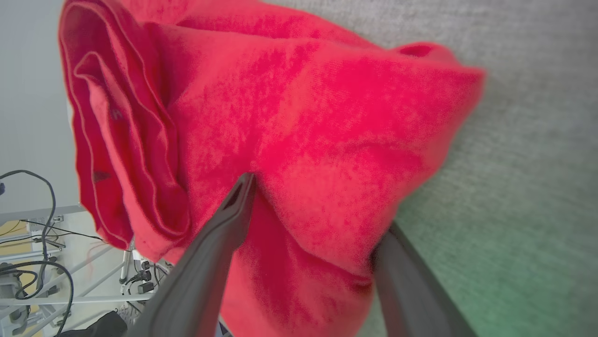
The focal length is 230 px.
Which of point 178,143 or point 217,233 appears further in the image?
point 178,143

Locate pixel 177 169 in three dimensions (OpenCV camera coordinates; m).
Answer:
(-0.066, 0.003, 0.126)

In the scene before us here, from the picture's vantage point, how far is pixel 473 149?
6.5 centimetres

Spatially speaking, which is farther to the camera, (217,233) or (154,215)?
(154,215)

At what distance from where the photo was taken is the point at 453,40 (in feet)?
0.220

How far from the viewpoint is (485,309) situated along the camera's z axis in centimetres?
6.8

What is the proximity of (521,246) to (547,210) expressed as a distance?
0.040ft

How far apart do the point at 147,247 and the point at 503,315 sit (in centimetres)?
15.4

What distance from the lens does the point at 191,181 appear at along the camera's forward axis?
0.405 feet

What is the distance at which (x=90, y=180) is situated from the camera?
5.02 inches

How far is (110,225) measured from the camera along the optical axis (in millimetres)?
122

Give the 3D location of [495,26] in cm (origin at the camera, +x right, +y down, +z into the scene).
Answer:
(5.4, -3.7, 5.9)

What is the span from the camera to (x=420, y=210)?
78mm

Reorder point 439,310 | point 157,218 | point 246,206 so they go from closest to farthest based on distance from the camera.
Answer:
point 439,310 → point 246,206 → point 157,218

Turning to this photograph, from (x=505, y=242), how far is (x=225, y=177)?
0.110 meters

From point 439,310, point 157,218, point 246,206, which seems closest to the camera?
point 439,310

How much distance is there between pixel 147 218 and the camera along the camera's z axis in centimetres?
11.4

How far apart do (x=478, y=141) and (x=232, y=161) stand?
3.79 inches

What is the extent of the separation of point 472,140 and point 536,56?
2.5 centimetres

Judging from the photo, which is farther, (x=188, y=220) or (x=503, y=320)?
(x=188, y=220)

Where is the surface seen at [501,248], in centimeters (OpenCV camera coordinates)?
(5.9, 2.4, 6.4)

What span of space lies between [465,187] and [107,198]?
0.166 metres

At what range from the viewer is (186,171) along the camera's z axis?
0.124 meters
